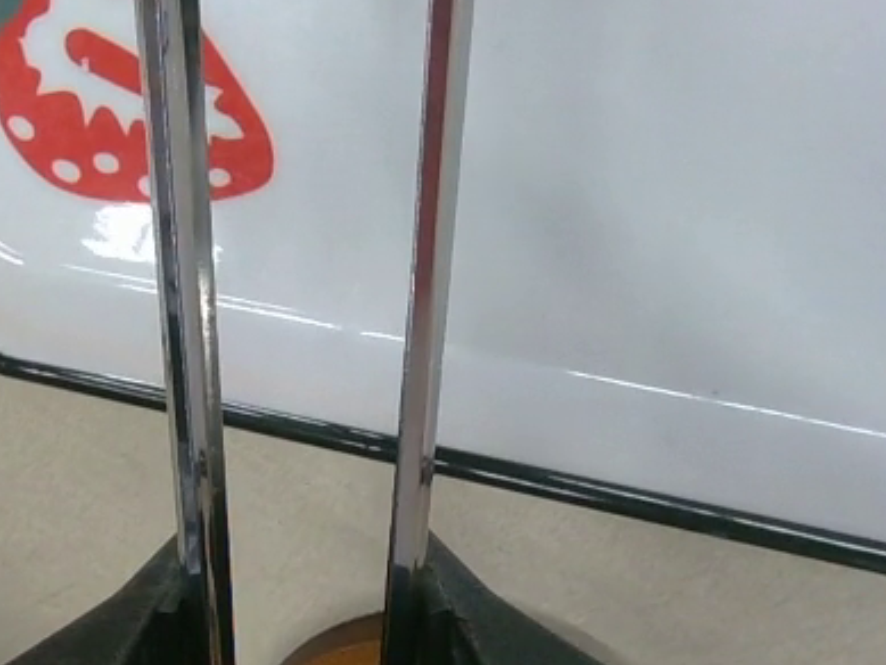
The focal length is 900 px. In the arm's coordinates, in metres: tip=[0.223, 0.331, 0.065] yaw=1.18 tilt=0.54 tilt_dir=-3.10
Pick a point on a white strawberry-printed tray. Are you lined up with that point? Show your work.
White strawberry-printed tray: pixel (739, 267)
Spot straight below the gripper: (348, 454)
Error right in the picture: about 0.069 m
Error up in the picture: about 0.039 m
Picture right, in the arm's axes = (cos(yaw), sin(yaw)) = (cos(1.18), sin(1.18)) = (0.381, 0.925)
Picture up, in the arm's axes = (-sin(yaw), cos(yaw)) = (-0.925, 0.381)
Move = error right * picture right + error up * picture up = 0.069 * (0.381, 0.925) + 0.039 * (-0.925, 0.381) = (-0.010, 0.079) m
Goal = tip + move = (0.223, 0.331) + (-0.010, 0.079) = (0.213, 0.410) m
Length of the move = sqrt((-0.010)^2 + 0.079^2) = 0.080 m
Lined up (within 0.02 m)? 0.080 >= 0.02, so no
